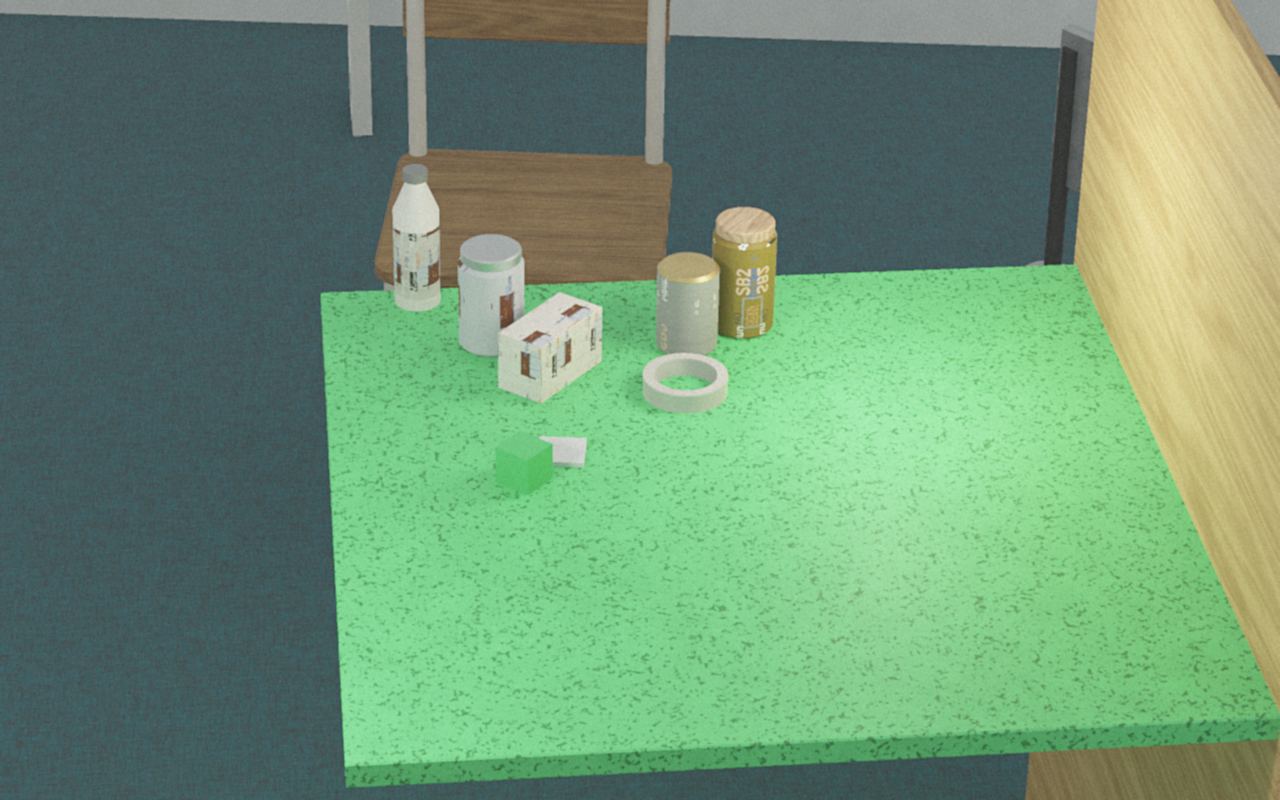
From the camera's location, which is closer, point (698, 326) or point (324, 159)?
point (698, 326)

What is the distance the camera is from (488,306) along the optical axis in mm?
4045

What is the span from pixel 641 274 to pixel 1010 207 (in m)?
1.403

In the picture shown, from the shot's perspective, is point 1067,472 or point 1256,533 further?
point 1067,472

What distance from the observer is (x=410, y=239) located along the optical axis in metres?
4.132

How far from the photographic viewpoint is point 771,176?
644.3 centimetres

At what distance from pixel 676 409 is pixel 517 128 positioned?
8.838ft

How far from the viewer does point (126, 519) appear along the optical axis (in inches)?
211.70

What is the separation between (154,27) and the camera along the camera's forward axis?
698.3cm

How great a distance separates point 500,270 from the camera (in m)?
4.026

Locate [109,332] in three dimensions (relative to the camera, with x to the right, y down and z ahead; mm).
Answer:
(-918, -117, 5891)

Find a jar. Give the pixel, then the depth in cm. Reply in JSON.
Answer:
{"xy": [489, 291], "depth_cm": 403.4}

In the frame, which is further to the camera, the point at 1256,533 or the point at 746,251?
the point at 746,251

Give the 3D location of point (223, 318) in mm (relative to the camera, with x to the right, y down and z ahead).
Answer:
(-726, -142, 5939)

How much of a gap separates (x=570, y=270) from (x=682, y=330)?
1.095 meters

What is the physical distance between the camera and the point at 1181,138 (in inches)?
148.70

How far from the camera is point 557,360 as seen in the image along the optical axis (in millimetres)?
3995

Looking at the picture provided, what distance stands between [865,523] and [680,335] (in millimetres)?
413
